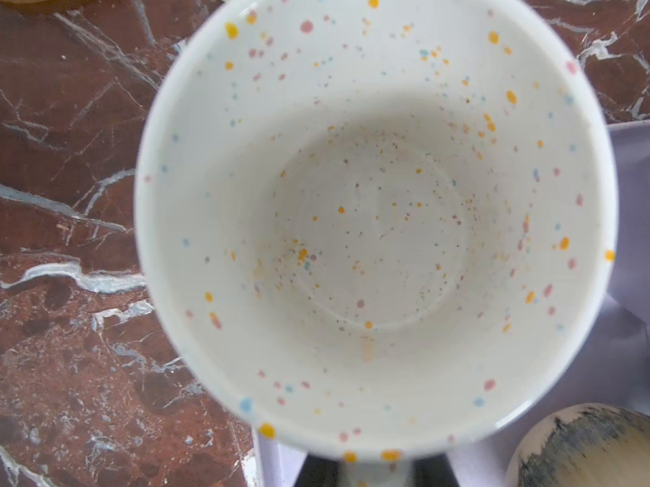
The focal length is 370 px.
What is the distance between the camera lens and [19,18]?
0.730 ft

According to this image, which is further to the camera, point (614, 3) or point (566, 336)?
point (614, 3)

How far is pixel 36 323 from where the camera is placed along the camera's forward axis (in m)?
0.241

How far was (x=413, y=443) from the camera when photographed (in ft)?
0.217

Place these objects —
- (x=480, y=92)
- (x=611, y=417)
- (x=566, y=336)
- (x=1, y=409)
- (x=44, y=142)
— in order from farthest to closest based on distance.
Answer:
(x=1, y=409)
(x=44, y=142)
(x=611, y=417)
(x=480, y=92)
(x=566, y=336)

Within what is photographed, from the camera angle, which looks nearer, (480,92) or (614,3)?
(480,92)

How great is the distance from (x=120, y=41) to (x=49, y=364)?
0.175m

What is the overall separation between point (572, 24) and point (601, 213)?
18.0 cm

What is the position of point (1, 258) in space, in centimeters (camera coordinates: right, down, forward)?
(-17.8, 0.7, 23.9)

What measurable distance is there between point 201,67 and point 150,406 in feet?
0.710

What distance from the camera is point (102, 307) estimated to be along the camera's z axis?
0.769 ft

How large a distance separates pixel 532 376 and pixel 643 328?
0.622 ft

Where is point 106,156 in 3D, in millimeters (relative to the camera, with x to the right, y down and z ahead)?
(-118, -45, 224)

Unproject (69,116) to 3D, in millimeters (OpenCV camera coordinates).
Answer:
(-137, -66, 225)

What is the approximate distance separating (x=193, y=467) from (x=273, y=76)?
228 millimetres

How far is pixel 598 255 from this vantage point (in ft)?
0.200

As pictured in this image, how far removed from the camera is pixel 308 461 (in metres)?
0.077

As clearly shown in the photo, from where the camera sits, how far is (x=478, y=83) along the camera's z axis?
0.083 meters

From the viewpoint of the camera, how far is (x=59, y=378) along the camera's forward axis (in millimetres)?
243

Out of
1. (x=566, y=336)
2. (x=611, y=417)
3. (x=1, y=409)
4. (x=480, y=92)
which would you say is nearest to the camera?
(x=566, y=336)

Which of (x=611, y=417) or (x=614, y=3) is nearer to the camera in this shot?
(x=611, y=417)

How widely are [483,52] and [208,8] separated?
18.1 cm

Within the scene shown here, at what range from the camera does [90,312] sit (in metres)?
0.236
